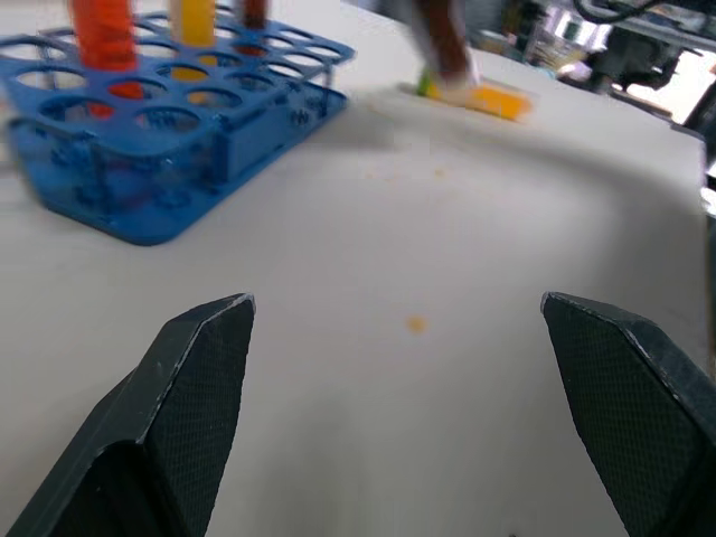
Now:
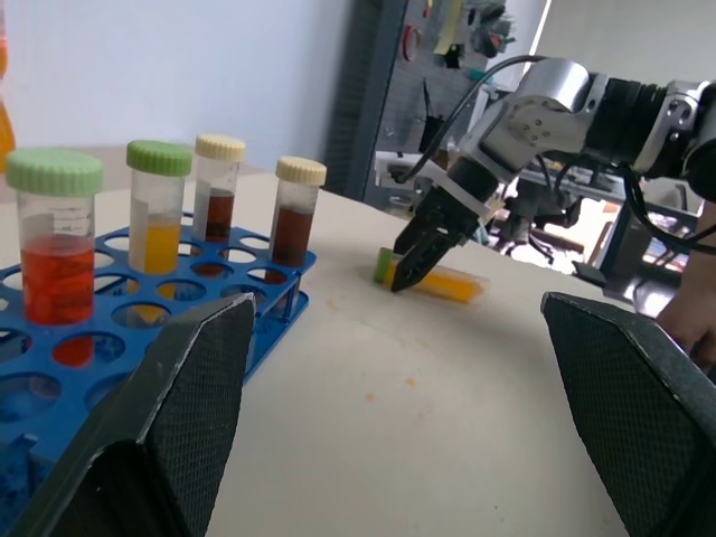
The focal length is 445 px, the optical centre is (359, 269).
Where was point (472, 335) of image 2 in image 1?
[511, 145]
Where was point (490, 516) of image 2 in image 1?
[493, 268]
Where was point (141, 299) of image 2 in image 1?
[182, 62]
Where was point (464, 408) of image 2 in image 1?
[488, 196]
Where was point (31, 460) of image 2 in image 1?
[94, 152]
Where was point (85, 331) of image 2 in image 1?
[131, 78]
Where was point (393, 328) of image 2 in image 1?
[429, 131]
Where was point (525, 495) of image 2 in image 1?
[531, 259]
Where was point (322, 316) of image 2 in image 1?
[359, 115]
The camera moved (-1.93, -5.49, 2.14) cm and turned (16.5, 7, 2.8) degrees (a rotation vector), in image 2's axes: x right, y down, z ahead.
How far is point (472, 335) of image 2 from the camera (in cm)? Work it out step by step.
Same point in image 1: (511, 145)
Lens distortion: small
Corrected for the turn = (511, 145) rotated by (-16.5, -7, -2.8) degrees = (445, 273)
Parallax in y = 273 - 335 = -62 px
Pixels from centre = 273 - 269 = 4 px
Depth = (focal length * move down - pixels from centre * move ahead) / parallax = (445 * (-5.49) - 4 * 2.14) / (-62) = (-2443.05 - 8.56) / (-62) = -2451.61 / (-62) = 39.5 cm
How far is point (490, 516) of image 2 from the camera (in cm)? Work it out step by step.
Same point in image 1: (493, 268)
Lens distortion: small
Corrected for the turn = (493, 268) rotated by (-16.5, -7, -2.8) degrees = (442, 392)
Parallax in y = 392 - 516 = -124 px
Pixels from centre = 392 - 269 = 123 px
Depth = (focal length * move down - pixels from centre * move ahead) / parallax = (445 * (-5.49) - 123 * 2.14) / (-124) = (-2443.05 - 263.22) / (-124) = -2706.27 / (-124) = 21.8 cm
